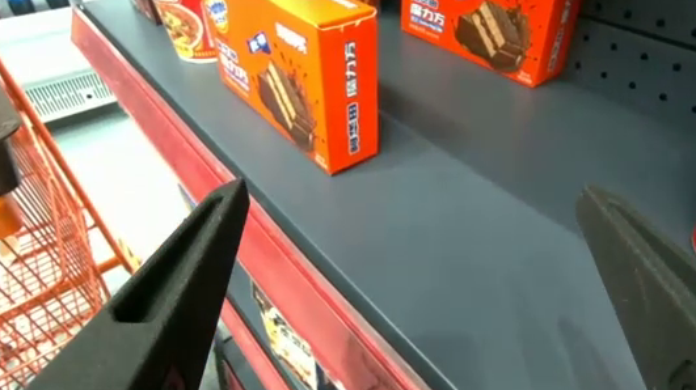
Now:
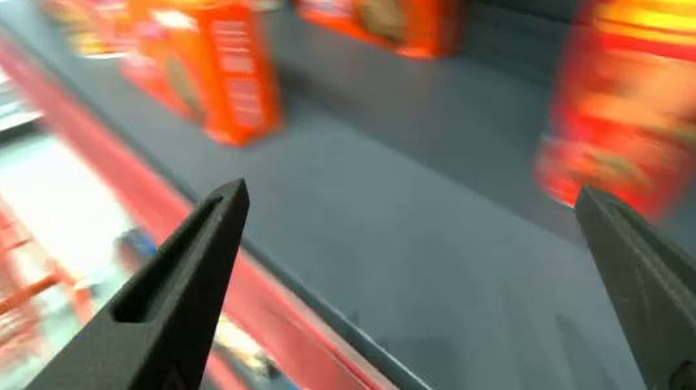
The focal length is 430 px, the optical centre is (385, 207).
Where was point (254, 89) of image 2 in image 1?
[355, 113]
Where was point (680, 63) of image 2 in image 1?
out of view
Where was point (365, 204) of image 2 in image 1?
[478, 255]
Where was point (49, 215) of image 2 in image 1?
[114, 198]
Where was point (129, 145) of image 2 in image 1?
[220, 162]
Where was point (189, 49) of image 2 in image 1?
[297, 68]
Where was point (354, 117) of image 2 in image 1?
[458, 148]
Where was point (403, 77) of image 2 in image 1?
[508, 105]
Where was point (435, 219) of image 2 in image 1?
[561, 282]
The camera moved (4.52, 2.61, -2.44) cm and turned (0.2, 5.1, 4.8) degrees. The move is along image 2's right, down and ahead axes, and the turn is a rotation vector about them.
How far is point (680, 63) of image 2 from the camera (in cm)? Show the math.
Match in image 1: out of view, so can't triangulate
Estimated depth: about 17.8 cm
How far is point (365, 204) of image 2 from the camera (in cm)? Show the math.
Match in image 1: (478, 255)
Lens distortion: small
Without the rotation = (478, 255) rotated by (-0.2, -5.1, -4.8) degrees = (442, 250)
Shift in x = 442 - 365 = 77 px
Pixels from centre = 442 - 385 = 57 px
Depth = (focal length * move right - pixels from centre * move ahead) / shift = (430 * 4.52 - 57 * (-2.44)) / 77 = (1943.6 - (-139.08)) / 77 = 2082.68 / 77 = 27.0 cm
